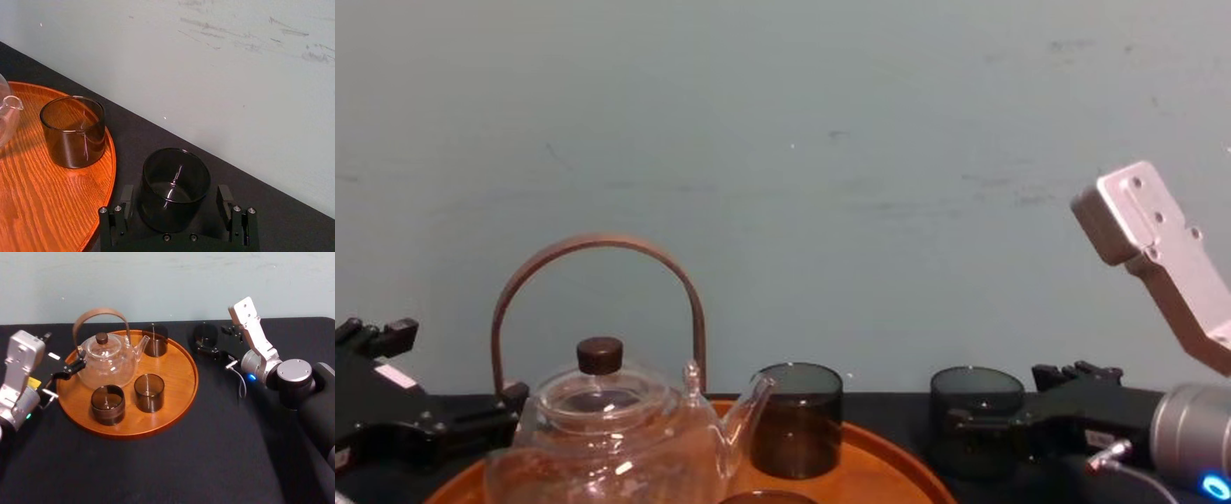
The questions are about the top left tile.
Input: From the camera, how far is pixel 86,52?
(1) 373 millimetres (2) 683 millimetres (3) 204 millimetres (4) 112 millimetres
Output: 1
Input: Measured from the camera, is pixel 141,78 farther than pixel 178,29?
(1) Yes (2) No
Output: 1
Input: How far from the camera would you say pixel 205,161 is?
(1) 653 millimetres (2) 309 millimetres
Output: 2
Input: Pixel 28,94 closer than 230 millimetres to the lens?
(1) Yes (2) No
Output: 2
